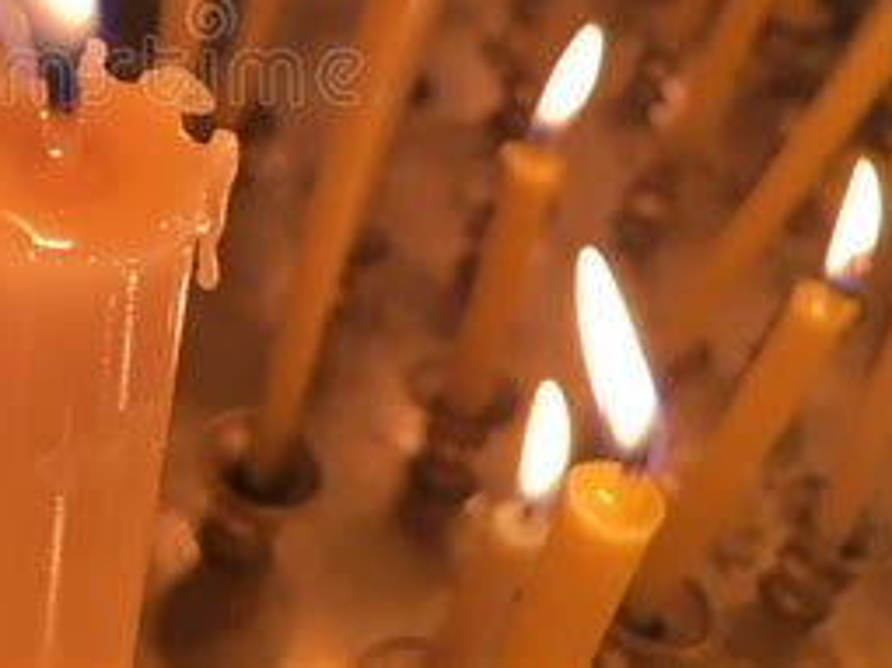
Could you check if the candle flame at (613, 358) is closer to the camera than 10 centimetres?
nope
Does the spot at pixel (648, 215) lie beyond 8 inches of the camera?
yep
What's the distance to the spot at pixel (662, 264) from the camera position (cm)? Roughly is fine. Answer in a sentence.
In camera coordinates, the spot at pixel (662, 264) has a depth of 41 centimetres.
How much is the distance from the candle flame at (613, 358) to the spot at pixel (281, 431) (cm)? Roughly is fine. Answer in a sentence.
The distance separating the candle flame at (613, 358) and the spot at pixel (281, 431) is roughly 9 centimetres.
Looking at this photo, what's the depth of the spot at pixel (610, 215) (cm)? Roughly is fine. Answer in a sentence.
Looking through the camera, the spot at pixel (610, 215) is about 42 centimetres away.
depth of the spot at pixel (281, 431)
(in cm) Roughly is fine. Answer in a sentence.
The distance from the camera to the spot at pixel (281, 431) is 36 centimetres.
